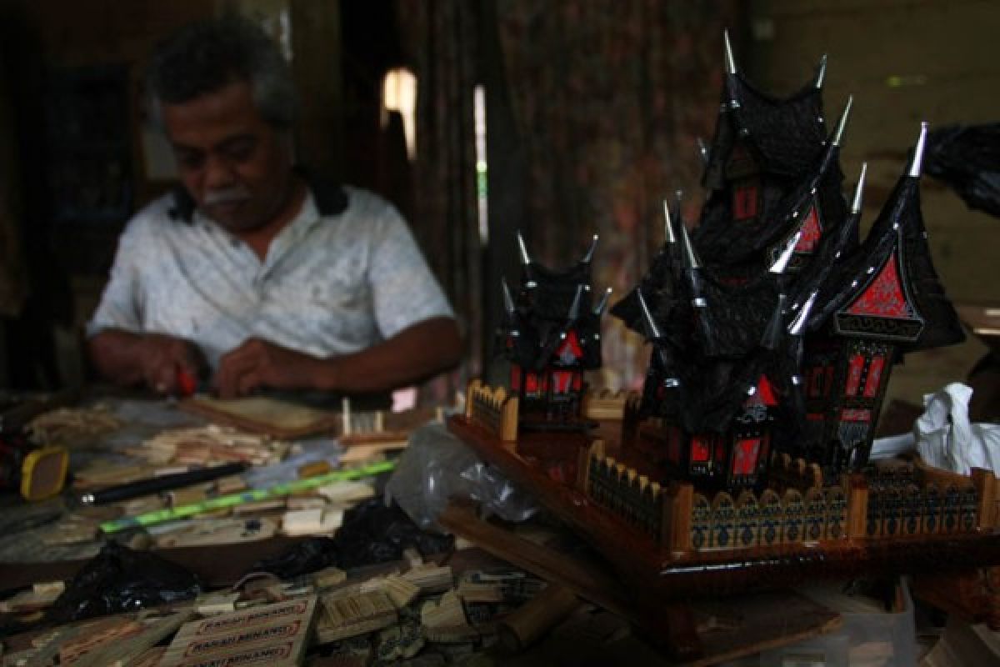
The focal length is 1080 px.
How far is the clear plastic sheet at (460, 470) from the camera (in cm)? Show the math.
Edge pixels: (417, 429), (524, 521)
Physical size ≈ 12.6 cm
Size in pixels = √((524 − 417)² + (521 − 429)²) = 141 px
Distance = focal length × physical size / size in pixels = 1080 × 12.6 / 141 = 96.5 cm
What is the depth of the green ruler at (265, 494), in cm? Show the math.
Edge pixels: (100, 530), (393, 465)
Physical size ≈ 28.2 cm
Size in pixels = √((393 − 100)² + (530 − 465)²) = 300 px
Distance = focal length × physical size / size in pixels = 1080 × 28.2 / 300 = 101.5 cm
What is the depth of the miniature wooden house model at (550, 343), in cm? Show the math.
Edge pixels: (523, 236), (523, 427)
Physical size ≈ 17.3 cm
Size in pixels = 427 − 236 = 191 px
Distance = focal length × physical size / size in pixels = 1080 × 17.3 / 191 = 97.8 cm
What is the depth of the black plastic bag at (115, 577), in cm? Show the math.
Edge pixels: (47, 610), (201, 583)
Physical size ≈ 12.3 cm
Size in pixels = √((201 − 47)² + (610 − 583)²) = 156 px
Distance = focal length × physical size / size in pixels = 1080 × 12.3 / 156 = 85.2 cm
